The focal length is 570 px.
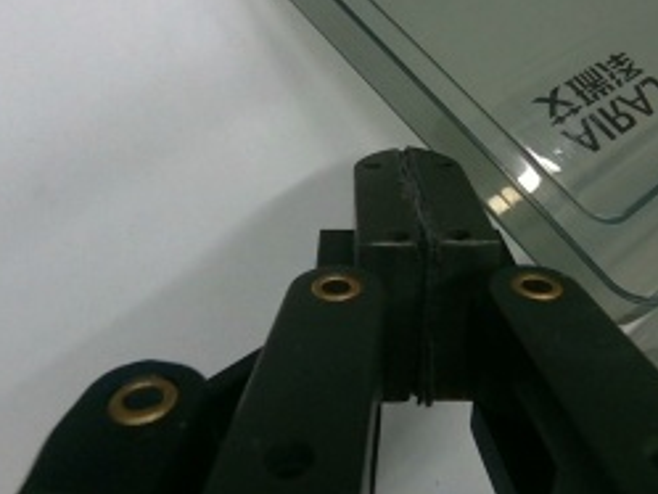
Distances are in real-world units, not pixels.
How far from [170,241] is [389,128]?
4.9 centimetres

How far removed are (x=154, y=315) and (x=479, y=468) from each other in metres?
0.062

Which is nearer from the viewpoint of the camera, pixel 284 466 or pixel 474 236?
pixel 284 466

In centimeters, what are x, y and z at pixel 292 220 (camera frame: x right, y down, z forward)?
(-0.7, -0.5, 10.8)

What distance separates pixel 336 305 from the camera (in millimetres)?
75

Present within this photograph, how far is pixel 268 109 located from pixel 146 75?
25 mm

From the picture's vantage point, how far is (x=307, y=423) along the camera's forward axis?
5.7cm

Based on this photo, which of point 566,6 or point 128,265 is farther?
point 566,6

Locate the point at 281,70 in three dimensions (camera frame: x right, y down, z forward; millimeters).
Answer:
(-10, -37, 117)

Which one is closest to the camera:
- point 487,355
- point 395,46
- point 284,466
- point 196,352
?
point 284,466

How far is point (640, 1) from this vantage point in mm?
135

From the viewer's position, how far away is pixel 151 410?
62 mm

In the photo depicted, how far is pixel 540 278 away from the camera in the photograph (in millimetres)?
79

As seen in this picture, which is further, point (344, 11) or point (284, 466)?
point (344, 11)

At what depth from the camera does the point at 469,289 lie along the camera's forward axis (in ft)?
0.277

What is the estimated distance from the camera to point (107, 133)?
109 millimetres

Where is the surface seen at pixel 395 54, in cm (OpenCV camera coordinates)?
(1.4, -4.2, 12.1)

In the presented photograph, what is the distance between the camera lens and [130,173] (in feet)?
0.351

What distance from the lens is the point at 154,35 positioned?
0.116 meters

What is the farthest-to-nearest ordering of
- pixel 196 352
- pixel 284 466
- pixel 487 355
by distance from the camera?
pixel 196 352
pixel 487 355
pixel 284 466

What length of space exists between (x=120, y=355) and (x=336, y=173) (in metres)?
0.051

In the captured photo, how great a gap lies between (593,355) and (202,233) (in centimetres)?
6.9

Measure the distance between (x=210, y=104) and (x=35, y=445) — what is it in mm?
66
